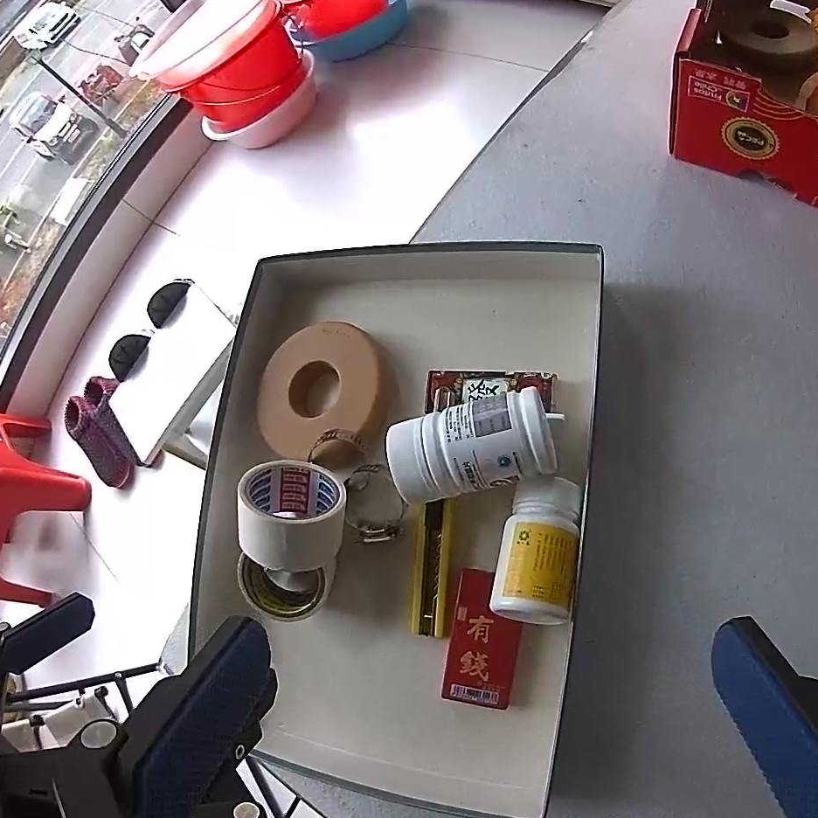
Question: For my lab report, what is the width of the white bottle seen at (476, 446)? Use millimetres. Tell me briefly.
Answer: The white bottle seen at (476, 446) is roughly 38 millimeters across.

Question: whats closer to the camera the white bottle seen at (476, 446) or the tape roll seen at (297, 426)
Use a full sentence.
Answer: Of the two, the white bottle seen at (476, 446) and the tape roll seen at (297, 426), the one nearest the camera is the white bottle.

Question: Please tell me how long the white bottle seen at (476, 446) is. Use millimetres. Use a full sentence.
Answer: The estimate for the length of the white bottle seen at (476, 446) is 70 millimeters.

